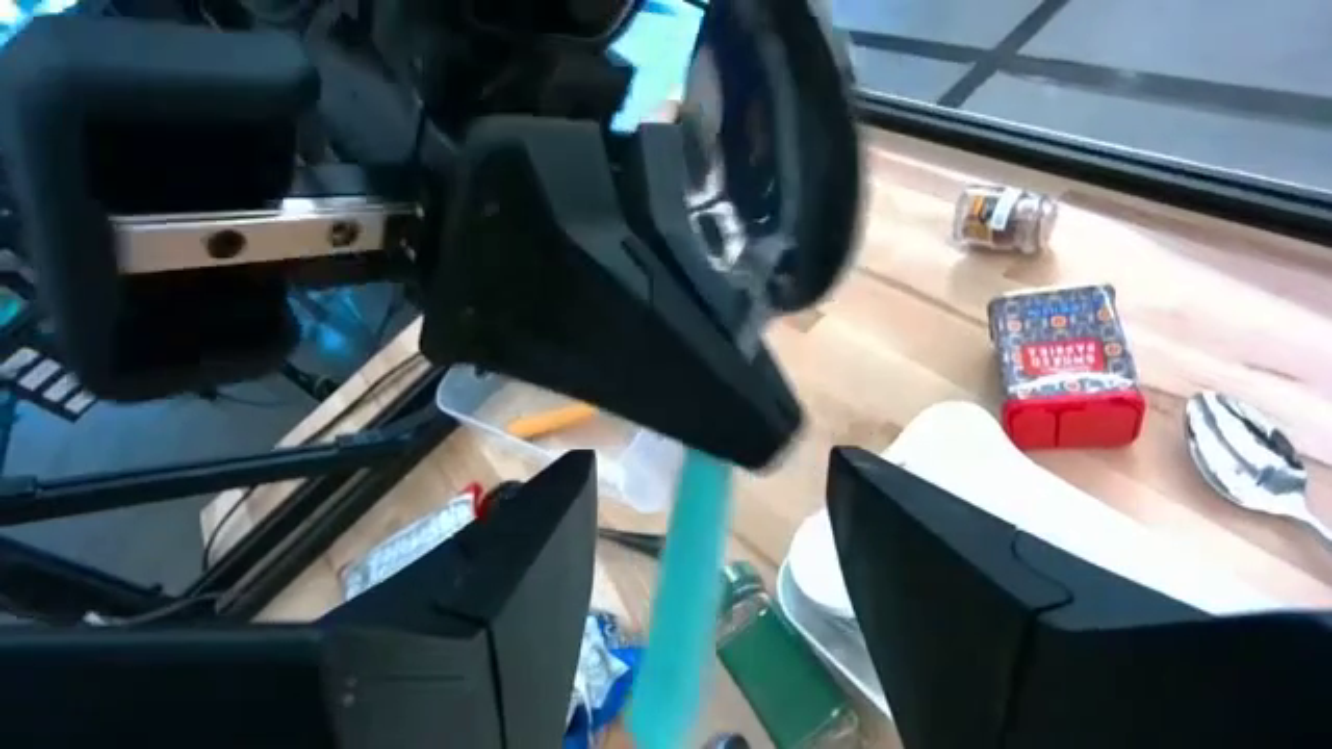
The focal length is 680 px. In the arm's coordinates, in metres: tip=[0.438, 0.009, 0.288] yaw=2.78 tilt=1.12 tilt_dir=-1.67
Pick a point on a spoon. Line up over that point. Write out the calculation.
Spoon: pixel (1245, 458)
Going straight down, the gripper lands: below the image
Gap right in the image: about 0.153 m
Gap up in the image: about 0.121 m
Image right, in the arm's axes = (cos(yaw), sin(yaw)) = (cos(2.78), sin(2.78)) = (-0.935, 0.354)
Image up, in the arm's axes = (-sin(yaw), cos(yaw)) = (-0.354, -0.935)
Move = gap right * image right + gap up * image up = 0.153 * (-0.935, 0.354) + 0.121 * (-0.354, -0.935) = (-0.186, -0.059) m
Goal = tip + move = (0.438, 0.009) + (-0.186, -0.059) = (0.252, -0.050) m
Length of the move = sqrt((-0.186)^2 + (-0.059)^2) = 0.195 m
Lined up to begin with (within 0.02 m)? 0.195 >= 0.02, so no
